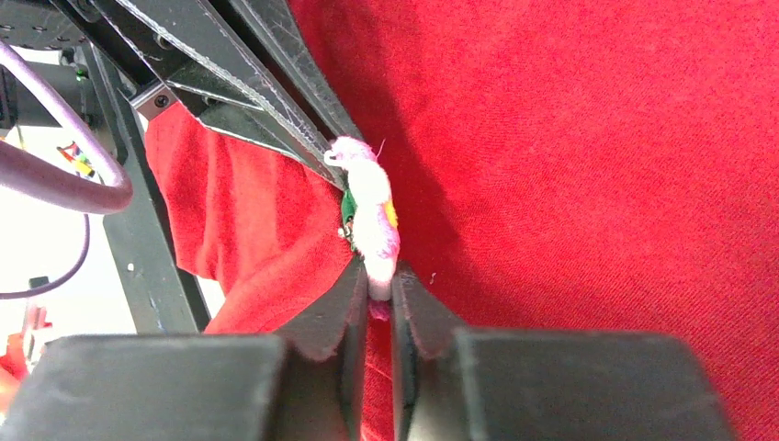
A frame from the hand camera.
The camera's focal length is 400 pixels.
[request] If the dark-red T-shirt at 570,138 gets towed away from the middle of the image, which side goes first, left or right?
[reply] right
[request] Of the two upright gridlines in a rule-of-thirds overlay, which one, right or left, is more distant from the dark-red T-shirt at 570,138?
[reply] left
